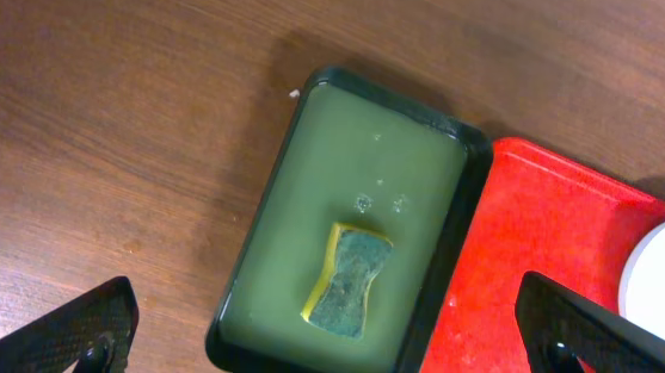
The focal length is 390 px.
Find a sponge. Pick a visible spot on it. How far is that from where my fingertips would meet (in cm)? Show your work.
Where the fingertips would meet: pixel (325, 296), depth ≈ 9.5 cm
Sponge: pixel (358, 249), depth ≈ 34.5 cm
Forward = object depth − fingertip depth = 34.5 − 9.5 = 25.0 cm
Right of the fingertips ≈ 2.7 cm
Down from the fingertips ≈ 4.7 cm
Straight-line distance = √(forward² + right² + down²) = √(25.0² + 2.7² + 4.7²) = 25.6 cm
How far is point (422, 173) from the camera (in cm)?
38.5
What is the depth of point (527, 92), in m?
0.414
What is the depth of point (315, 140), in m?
0.366
